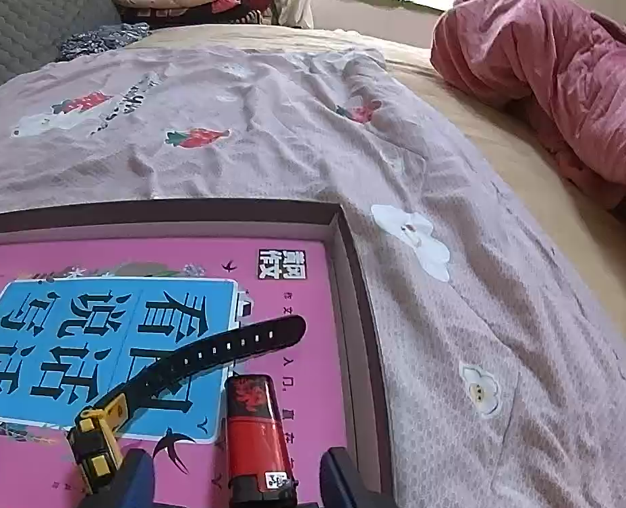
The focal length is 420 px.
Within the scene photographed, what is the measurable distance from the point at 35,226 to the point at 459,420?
325 millimetres

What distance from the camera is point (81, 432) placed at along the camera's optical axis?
0.387ft

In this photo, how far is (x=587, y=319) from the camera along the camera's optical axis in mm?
291

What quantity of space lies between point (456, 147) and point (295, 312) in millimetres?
415

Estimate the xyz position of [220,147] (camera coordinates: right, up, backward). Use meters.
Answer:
(-0.095, 0.117, -0.431)

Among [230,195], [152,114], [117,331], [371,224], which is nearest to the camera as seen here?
[117,331]

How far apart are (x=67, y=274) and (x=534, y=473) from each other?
31.9cm

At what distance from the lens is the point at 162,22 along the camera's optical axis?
1.550 metres

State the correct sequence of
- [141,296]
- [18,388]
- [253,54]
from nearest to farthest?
[18,388] < [141,296] < [253,54]

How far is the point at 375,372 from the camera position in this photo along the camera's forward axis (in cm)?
17.9

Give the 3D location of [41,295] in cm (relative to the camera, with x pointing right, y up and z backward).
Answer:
(-17.8, -2.0, -23.2)

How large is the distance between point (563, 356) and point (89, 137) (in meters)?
0.536

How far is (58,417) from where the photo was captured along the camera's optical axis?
16.1cm

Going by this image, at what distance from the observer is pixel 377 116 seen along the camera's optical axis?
539 millimetres

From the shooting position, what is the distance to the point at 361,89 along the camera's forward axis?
2.025 ft

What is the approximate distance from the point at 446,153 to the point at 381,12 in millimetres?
2563

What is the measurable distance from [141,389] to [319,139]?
389mm

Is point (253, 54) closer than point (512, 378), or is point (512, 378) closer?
point (512, 378)

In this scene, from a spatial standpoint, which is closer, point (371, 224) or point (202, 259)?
point (202, 259)

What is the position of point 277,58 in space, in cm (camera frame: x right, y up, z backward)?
(-5.3, 39.6, -76.7)

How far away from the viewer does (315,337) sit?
22.4 cm

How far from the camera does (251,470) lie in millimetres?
127

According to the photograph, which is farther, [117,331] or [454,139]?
[454,139]
